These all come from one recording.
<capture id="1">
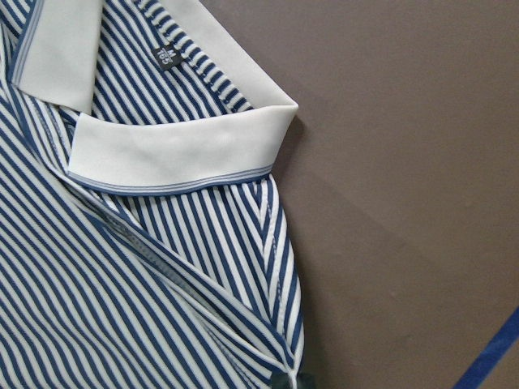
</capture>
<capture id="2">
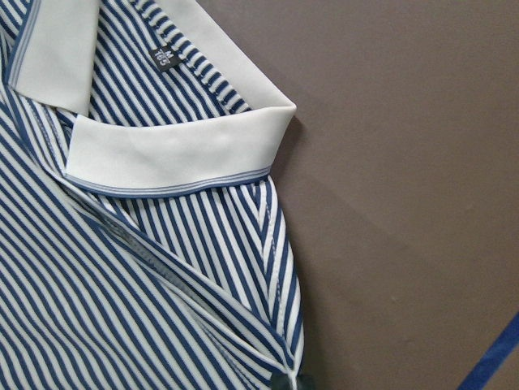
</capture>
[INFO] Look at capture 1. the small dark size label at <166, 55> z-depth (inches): 8.8
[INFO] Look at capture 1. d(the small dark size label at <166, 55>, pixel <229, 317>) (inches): 6.1
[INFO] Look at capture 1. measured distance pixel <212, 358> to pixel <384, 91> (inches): 7.0
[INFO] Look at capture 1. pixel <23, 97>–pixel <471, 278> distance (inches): 10.8
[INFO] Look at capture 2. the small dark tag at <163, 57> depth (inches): 8.7
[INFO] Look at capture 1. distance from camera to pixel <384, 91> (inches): 8.6
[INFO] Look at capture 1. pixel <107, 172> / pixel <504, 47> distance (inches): 9.4
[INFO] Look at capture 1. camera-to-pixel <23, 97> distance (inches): 8.6
